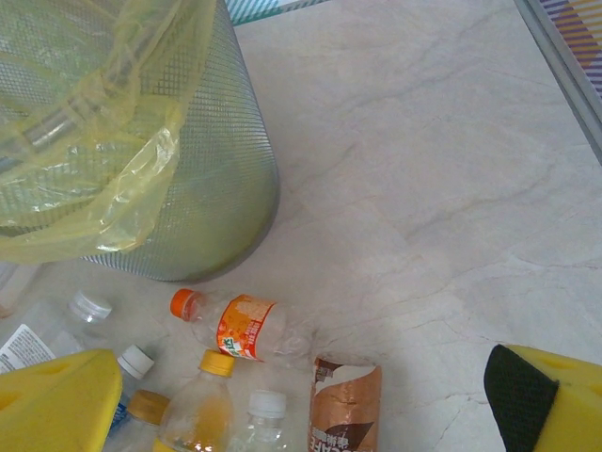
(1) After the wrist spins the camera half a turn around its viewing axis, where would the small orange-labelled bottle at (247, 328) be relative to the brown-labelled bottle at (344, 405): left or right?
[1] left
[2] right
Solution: 2
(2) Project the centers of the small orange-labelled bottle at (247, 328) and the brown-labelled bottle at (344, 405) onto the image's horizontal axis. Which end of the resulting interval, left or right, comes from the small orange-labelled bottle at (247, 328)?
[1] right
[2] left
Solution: 2
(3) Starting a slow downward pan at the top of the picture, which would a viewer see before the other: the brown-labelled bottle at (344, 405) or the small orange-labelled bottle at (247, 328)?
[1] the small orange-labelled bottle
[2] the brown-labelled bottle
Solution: 1
